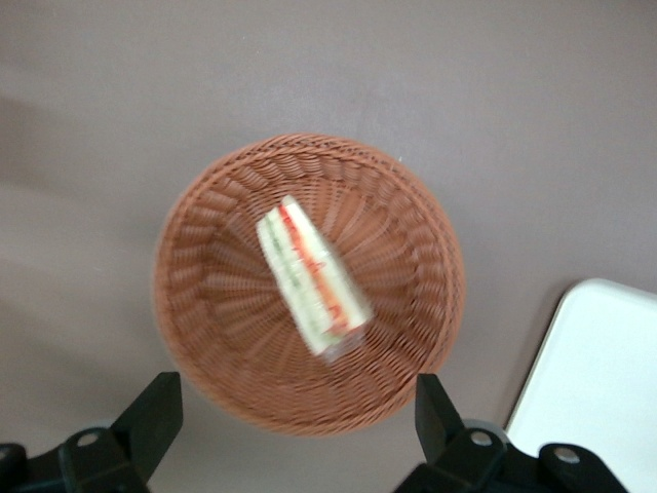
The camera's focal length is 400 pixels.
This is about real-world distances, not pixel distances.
Operator: Between point (541, 262) and point (167, 171), what's the distance? Reply in plain English.
Robot: Around 40 cm.
Operator: How far into the scene is point (466, 202), counting from the camera? Reply in plain English.
Robot: Its depth is about 41 cm.
Operator: Range to point (43, 278)? Reply in plain English.
Robot: Roughly 43 cm.
Operator: How far do you reckon point (374, 348) is from point (43, 278)? Reply in plain English.
Robot: roughly 37 cm
